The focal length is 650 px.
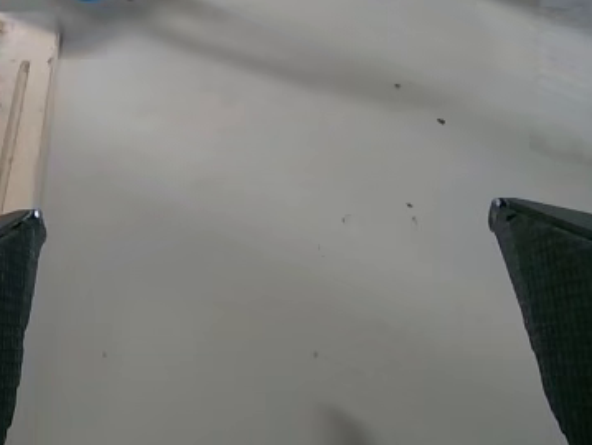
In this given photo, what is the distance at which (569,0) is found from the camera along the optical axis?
0.30 meters

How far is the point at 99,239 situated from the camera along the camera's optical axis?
0.534 feet

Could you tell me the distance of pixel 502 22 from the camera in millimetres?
274

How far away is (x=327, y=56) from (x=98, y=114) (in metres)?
0.09

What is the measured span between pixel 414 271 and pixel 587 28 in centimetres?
17.2

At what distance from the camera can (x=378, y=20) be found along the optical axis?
260 millimetres

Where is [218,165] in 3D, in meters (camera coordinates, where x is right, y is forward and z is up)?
(-0.022, 0.188, 0.017)

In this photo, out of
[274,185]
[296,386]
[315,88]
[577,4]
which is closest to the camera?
[296,386]

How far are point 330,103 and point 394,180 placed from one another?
0.04 metres

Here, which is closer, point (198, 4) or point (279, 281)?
point (279, 281)

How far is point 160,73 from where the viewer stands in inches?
8.49

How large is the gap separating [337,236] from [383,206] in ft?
0.06

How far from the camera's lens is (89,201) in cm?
17.1

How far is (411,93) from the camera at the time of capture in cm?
22.8

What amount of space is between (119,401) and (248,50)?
0.14 meters

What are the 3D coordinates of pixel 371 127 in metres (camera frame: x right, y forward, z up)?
(0.024, 0.210, 0.031)

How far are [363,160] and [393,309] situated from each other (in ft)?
0.18

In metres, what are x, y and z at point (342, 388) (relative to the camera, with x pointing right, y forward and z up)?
(0.010, 0.144, -0.036)

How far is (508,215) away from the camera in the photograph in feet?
0.34

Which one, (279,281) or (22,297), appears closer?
(22,297)

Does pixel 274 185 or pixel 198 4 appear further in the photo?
pixel 198 4

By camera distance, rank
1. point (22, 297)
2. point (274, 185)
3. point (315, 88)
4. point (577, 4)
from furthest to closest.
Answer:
point (577, 4)
point (315, 88)
point (274, 185)
point (22, 297)

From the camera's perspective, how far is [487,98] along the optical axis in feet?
0.76
